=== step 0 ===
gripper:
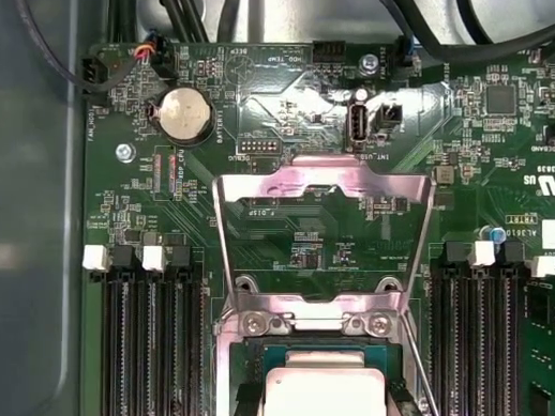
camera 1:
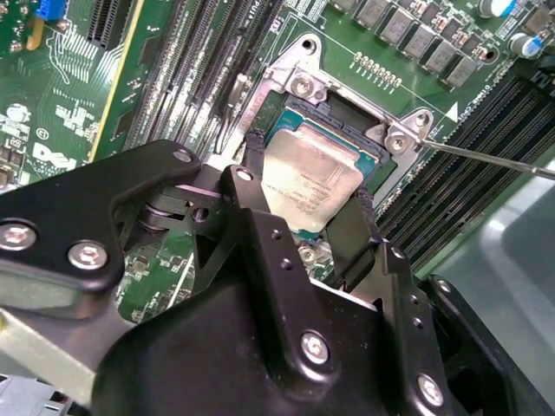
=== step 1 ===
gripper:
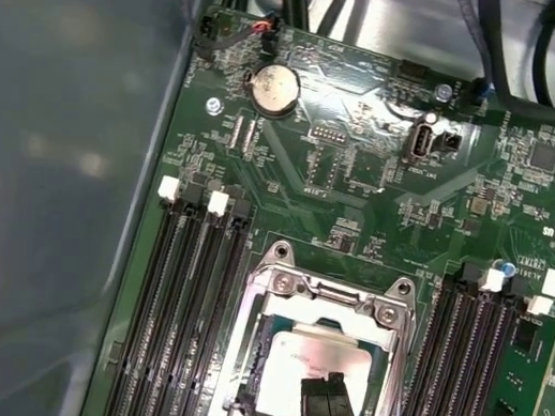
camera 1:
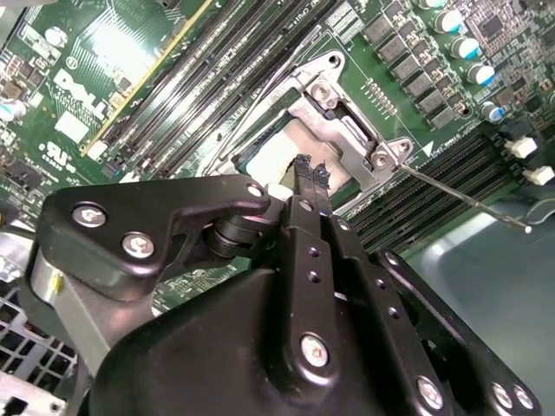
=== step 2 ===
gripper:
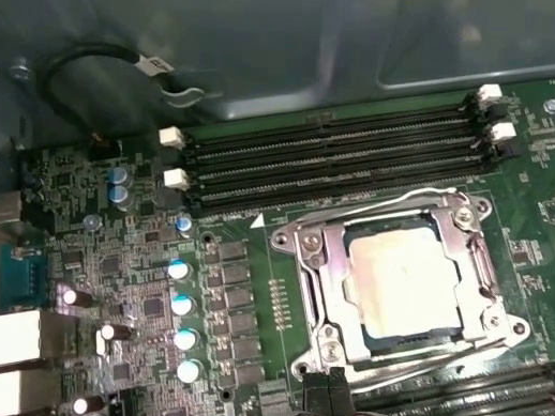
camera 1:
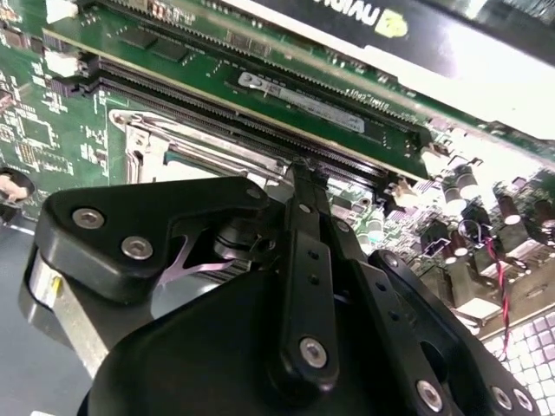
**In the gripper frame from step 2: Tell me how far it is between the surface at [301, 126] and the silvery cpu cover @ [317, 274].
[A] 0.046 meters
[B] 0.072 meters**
B

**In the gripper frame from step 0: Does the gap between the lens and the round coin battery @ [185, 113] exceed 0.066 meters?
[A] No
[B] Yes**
B

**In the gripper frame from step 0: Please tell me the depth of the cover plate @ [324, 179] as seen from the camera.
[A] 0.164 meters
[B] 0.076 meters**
A

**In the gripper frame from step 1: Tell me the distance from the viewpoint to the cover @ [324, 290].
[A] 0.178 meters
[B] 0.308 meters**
A

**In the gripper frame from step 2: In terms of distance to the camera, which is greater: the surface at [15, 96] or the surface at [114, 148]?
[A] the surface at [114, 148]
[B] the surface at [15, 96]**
A

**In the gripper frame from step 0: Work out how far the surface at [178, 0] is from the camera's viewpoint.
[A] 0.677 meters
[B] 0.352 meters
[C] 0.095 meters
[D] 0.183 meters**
D

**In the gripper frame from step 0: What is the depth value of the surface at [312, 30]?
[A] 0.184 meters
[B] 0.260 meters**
A

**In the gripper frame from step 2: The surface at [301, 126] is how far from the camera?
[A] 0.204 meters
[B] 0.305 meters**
A

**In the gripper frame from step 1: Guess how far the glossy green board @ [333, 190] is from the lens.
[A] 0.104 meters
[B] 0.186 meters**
B

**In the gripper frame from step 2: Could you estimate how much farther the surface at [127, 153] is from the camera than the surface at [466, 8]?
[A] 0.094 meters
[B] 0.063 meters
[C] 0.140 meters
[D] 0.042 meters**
D

